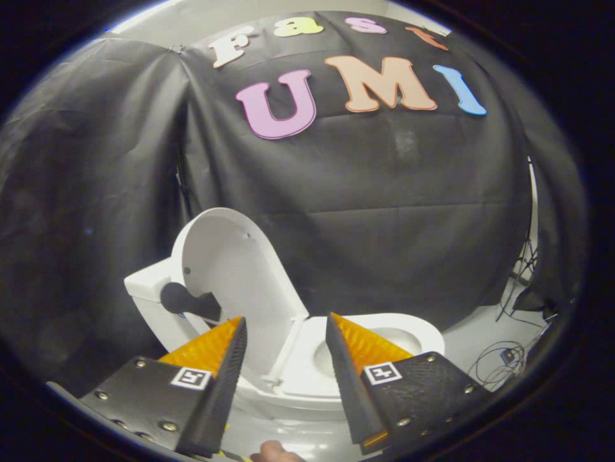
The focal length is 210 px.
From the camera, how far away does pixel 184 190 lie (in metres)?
0.701

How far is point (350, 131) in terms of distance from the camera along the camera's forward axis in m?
0.623

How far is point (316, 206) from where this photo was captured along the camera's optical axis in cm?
71.0

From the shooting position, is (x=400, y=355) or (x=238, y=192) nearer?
(x=400, y=355)

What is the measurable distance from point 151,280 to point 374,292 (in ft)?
2.359

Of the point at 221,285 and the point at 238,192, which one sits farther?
the point at 238,192

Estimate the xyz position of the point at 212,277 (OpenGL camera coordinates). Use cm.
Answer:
(-17.2, -9.6, -34.5)

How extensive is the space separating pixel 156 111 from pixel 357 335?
3.219 ft

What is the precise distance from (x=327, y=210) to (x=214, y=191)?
430mm

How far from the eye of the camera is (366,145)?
0.625 m

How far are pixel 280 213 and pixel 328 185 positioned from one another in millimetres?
207

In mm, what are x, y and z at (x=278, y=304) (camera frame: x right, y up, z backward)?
(-75, -231, -541)

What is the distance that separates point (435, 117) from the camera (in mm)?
529

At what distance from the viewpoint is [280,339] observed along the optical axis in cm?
45.9

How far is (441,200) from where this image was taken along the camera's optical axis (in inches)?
24.04

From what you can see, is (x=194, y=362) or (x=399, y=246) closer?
(x=194, y=362)

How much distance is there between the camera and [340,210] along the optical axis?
69.7 centimetres
